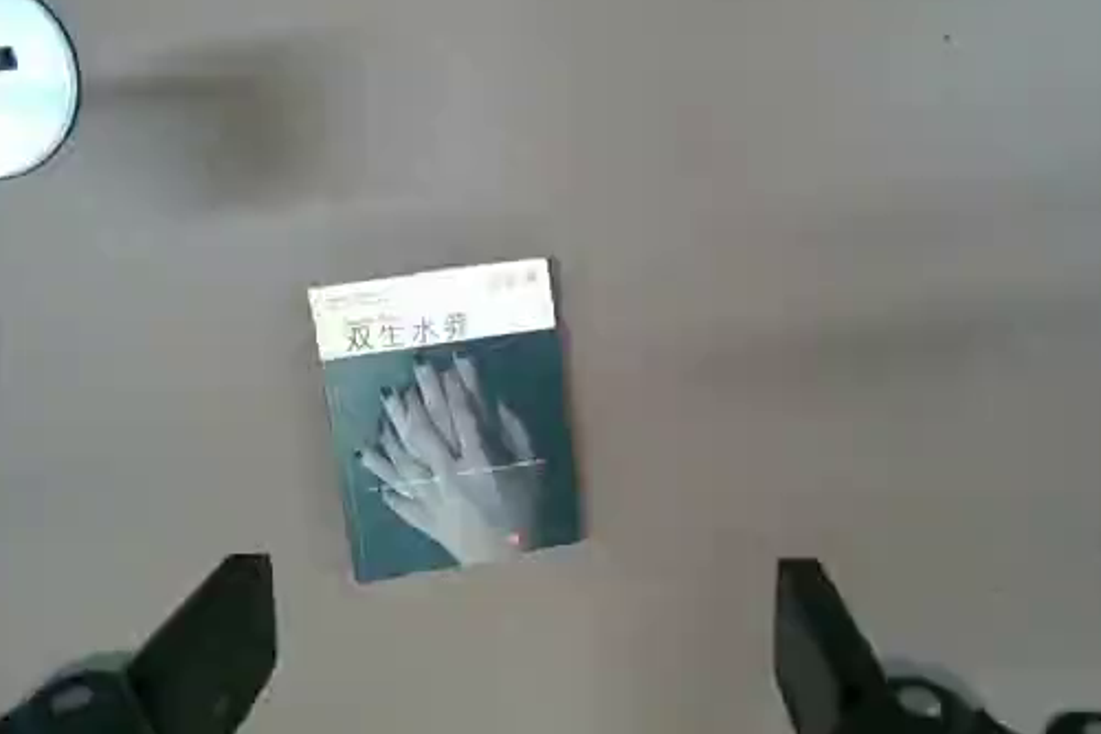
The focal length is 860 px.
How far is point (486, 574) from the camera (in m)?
0.644
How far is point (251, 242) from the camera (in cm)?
61.2
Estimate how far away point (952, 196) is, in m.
0.593
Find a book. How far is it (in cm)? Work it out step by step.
Position in the image: (442, 359)
Edges: (428, 271), (470, 563)
Span in pixels = sqrt((470 - 428)^2 + (563 - 271)^2) = 295 px
Actual span: about 21.0 cm
Depth = focal length * actual span / span in pixels = 860 * 21.0 / 295 = 61.2 cm
